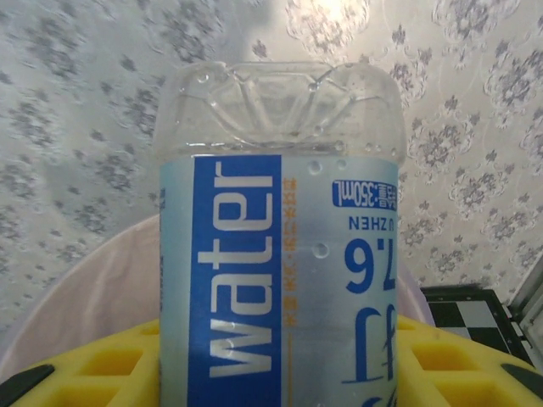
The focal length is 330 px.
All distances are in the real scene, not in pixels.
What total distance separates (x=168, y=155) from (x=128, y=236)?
24.0 cm

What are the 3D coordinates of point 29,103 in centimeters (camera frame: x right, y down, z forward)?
(-23.0, -9.5, 31.0)

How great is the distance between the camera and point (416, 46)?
278mm

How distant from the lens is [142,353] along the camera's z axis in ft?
0.22

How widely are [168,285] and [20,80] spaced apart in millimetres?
337

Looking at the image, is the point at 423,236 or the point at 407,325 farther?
the point at 423,236

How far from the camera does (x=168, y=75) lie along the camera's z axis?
294mm

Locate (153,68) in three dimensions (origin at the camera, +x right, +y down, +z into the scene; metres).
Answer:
(-0.104, -0.119, 0.289)

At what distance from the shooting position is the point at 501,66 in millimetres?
288

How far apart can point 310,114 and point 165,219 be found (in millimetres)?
35

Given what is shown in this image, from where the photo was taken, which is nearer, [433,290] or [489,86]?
[489,86]

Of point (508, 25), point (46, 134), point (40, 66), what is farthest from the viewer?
point (46, 134)

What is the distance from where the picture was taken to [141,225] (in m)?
0.29

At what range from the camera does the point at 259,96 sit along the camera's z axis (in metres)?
0.07

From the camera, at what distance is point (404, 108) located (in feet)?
1.03

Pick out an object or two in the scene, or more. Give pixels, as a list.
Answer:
- clear plastic bottle [280, 254]

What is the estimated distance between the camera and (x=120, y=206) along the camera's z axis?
0.39 metres

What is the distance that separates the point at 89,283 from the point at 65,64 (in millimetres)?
190
